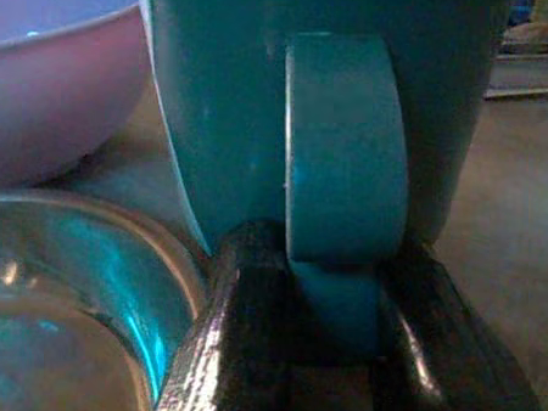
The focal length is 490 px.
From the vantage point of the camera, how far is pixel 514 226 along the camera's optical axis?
180 mm

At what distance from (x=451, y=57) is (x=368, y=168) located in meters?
0.032

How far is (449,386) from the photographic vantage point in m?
0.057

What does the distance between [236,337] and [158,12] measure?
0.058 metres

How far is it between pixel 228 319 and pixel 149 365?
0.235 feet

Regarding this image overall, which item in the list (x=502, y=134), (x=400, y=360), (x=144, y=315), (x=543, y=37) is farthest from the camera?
(x=543, y=37)

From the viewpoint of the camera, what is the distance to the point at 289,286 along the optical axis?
2.82 inches

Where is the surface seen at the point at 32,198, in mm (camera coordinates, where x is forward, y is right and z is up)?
(150, -72, 2)

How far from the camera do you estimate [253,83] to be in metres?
0.080

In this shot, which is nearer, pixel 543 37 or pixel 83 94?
pixel 83 94

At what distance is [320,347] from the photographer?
0.074 m

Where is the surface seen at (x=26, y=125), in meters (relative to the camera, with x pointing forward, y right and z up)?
(0.161, -0.079, 0.025)

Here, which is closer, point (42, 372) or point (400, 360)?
point (400, 360)

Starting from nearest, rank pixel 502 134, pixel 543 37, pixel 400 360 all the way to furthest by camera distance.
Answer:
pixel 400 360
pixel 502 134
pixel 543 37

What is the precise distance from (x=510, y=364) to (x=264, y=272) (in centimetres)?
3.5

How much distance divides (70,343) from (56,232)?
3.3 cm

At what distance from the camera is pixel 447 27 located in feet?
0.252

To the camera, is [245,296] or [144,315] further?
[144,315]

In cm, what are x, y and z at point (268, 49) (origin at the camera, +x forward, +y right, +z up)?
(7.6, -0.1, 2.4)

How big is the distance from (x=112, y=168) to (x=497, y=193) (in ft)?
0.543

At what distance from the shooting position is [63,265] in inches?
5.78

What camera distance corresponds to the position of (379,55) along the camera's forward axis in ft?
0.230

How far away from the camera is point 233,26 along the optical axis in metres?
0.077
